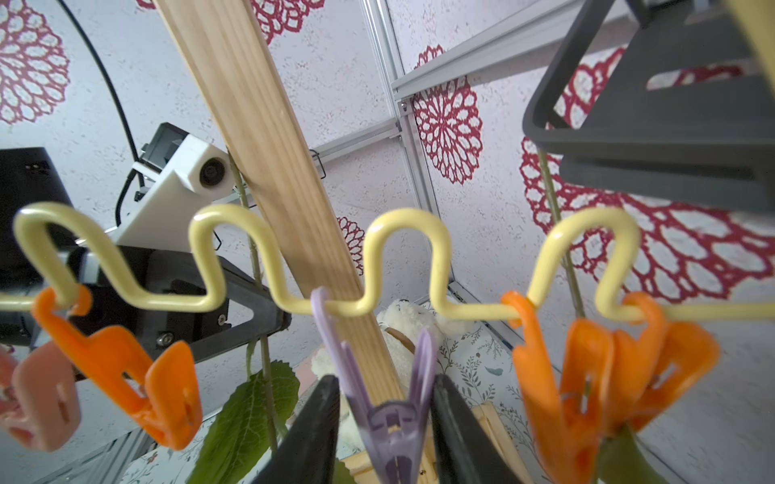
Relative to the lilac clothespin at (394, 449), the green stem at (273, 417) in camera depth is farther.
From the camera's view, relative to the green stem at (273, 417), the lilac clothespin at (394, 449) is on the right.
